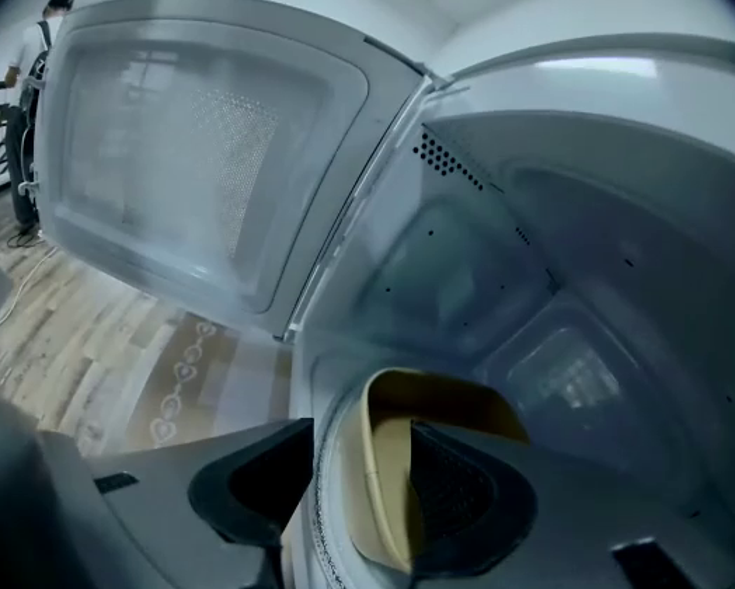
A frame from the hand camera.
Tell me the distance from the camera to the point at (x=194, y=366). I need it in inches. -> 6.0 inches
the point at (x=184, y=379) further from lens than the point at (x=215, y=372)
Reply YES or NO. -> NO
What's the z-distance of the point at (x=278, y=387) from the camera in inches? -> 7.1 inches
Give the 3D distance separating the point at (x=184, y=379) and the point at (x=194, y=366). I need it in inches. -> 0.6 inches
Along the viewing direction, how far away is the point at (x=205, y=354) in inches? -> 6.6 inches
